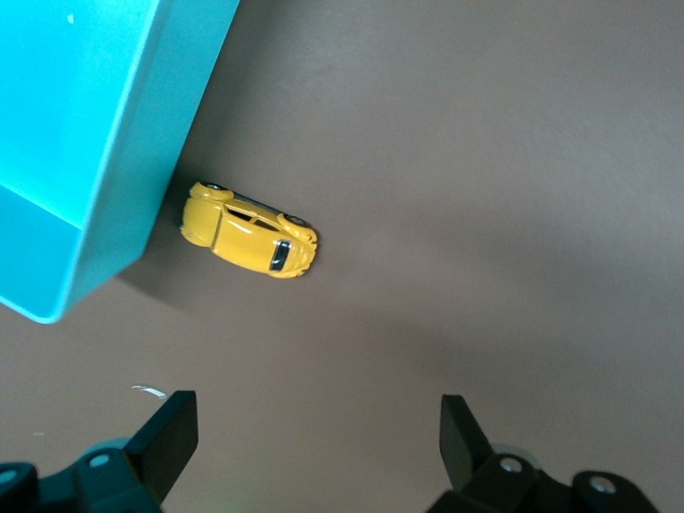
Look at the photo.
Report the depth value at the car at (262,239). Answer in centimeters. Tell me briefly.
The estimated depth of the car at (262,239) from the camera is 29.6 cm.
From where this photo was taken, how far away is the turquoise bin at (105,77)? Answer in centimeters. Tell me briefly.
From the viewpoint of this photo, the turquoise bin at (105,77) is 30.6 cm away.
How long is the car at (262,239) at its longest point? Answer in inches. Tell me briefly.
The maximum extent of the car at (262,239) is roughly 4.1 in.
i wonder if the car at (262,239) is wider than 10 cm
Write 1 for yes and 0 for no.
0
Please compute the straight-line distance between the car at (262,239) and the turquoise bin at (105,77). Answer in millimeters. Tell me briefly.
Between the car at (262,239) and the turquoise bin at (105,77), the distance is 171 mm.
